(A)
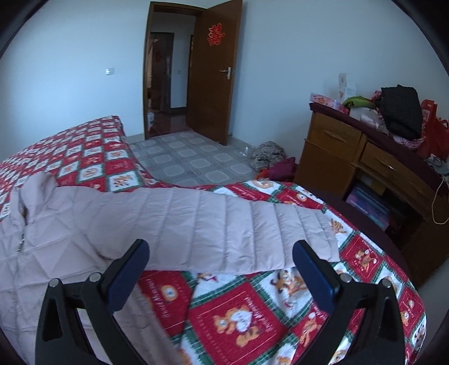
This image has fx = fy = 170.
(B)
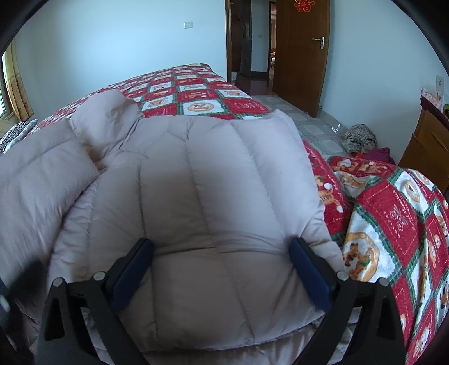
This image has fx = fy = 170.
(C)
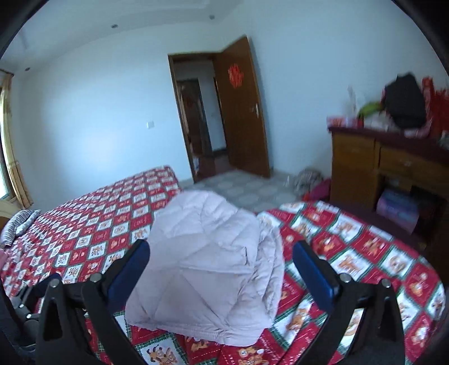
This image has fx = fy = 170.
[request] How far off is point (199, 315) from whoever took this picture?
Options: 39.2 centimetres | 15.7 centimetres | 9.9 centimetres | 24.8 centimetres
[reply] 15.7 centimetres
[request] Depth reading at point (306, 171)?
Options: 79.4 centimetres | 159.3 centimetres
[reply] 159.3 centimetres
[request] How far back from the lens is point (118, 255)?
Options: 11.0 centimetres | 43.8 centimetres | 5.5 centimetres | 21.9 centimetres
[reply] 43.8 centimetres
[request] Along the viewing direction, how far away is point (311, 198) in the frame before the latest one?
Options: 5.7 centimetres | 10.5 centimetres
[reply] 10.5 centimetres
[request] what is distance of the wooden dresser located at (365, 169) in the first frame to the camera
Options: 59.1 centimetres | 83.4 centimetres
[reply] 59.1 centimetres
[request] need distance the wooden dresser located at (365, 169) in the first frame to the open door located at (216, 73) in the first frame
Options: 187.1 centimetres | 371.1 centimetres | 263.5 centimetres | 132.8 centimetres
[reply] 187.1 centimetres
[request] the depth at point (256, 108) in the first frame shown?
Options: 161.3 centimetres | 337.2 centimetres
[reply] 161.3 centimetres
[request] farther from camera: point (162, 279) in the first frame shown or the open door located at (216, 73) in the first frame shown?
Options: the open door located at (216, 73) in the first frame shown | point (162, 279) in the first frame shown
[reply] the open door located at (216, 73) in the first frame shown
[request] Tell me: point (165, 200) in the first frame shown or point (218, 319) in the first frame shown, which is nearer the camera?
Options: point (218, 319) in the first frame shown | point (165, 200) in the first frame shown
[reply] point (218, 319) in the first frame shown
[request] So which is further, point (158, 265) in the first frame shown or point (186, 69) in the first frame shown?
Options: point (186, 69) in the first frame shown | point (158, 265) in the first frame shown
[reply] point (186, 69) in the first frame shown
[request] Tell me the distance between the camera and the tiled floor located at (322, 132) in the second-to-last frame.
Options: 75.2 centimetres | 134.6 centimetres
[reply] 134.6 centimetres
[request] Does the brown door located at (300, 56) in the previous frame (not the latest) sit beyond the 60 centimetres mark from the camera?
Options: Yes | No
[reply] Yes
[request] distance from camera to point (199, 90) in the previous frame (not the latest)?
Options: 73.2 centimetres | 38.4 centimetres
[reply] 38.4 centimetres
